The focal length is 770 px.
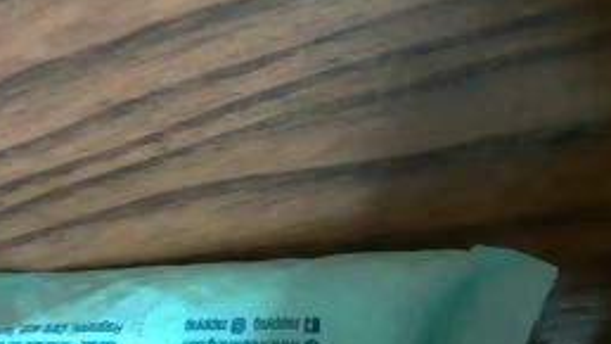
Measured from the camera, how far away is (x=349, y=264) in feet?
0.292

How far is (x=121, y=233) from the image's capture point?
115 millimetres

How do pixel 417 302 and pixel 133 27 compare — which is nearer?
pixel 417 302

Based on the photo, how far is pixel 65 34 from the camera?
0.359ft

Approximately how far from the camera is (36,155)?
11.8 centimetres

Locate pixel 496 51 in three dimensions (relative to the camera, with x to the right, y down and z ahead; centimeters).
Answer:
(2.1, -1.3, 8.5)

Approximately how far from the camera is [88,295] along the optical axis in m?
0.108

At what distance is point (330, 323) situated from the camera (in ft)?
0.272

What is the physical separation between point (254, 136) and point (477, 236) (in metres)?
0.031

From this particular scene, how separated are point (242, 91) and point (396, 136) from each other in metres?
0.021

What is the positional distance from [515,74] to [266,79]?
0.101 ft

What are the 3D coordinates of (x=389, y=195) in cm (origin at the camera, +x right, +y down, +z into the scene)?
(1.1, 0.3, 9.5)

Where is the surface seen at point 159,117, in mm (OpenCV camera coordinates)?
(-19, -7, 106)

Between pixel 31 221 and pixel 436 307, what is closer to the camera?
pixel 436 307

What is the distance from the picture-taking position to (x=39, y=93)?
11.4 centimetres

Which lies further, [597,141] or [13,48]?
[13,48]

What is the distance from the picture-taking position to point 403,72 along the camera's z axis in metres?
0.090

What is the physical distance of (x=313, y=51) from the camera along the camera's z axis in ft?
0.309

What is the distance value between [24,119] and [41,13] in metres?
0.016
